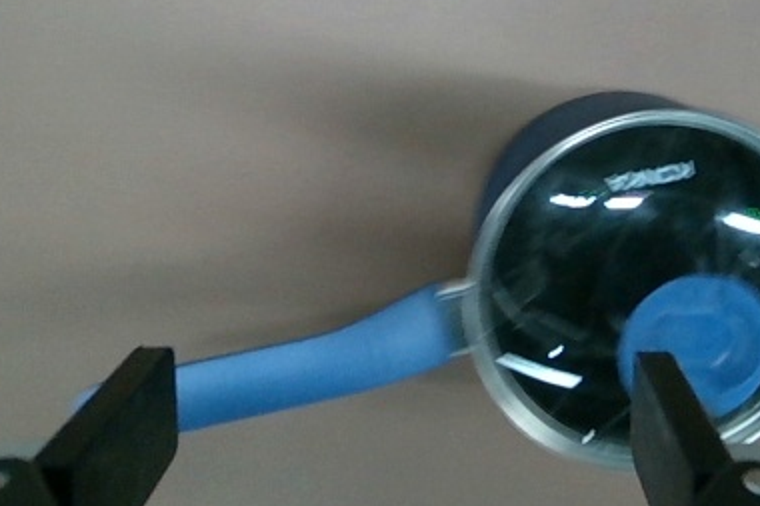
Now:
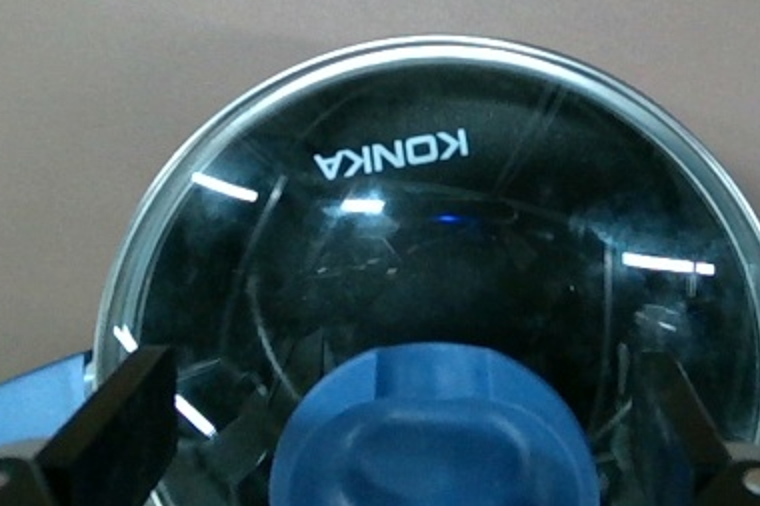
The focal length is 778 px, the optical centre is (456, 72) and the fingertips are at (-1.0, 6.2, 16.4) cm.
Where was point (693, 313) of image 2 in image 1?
out of view
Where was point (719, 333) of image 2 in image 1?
out of view
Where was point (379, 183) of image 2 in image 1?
[640, 192]
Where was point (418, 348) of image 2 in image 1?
[691, 280]
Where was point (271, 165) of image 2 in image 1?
[573, 175]
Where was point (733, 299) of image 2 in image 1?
out of view
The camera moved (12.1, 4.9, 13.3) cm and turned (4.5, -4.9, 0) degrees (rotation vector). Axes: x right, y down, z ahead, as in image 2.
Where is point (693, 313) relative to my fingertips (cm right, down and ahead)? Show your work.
In image 1: out of view, so can't triangulate
Estimated depth ≈ 18.3 cm
Right of the camera = (x − centre x) × depth ÷ focal length = (693 − 456) × 18.3 ÷ 778 = 5.6 cm
Down from the camera = (y − centre y) × depth ÷ focal length = (313 − 72) × 18.3 ÷ 778 = 5.7 cm
Offset = (right, down, depth) − fingertips = (5.6, 5.7, 18.3) − (-1.0, 6.2, 16.4) = (6.6, -0.5, 1.9) cm
Between the fingers? no
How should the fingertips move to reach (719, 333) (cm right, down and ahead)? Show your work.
In image 1: out of view, so can't triangulate
Estimated depth ≈ 18.3 cm
Right of the camera = (x − centre x) × depth ÷ focal length = (719 − 456) × 18.3 ÷ 778 = 6.2 cm
Down from the camera = (y − centre y) × depth ÷ focal length = (333 − 72) × 18.3 ÷ 778 = 6.1 cm
Offset = (right, down, depth) − fingertips = (6.2, 6.1, 18.3) − (-1.0, 6.2, 16.4) = (7.2, -0.1, 1.9) cm
Between the fingers? no
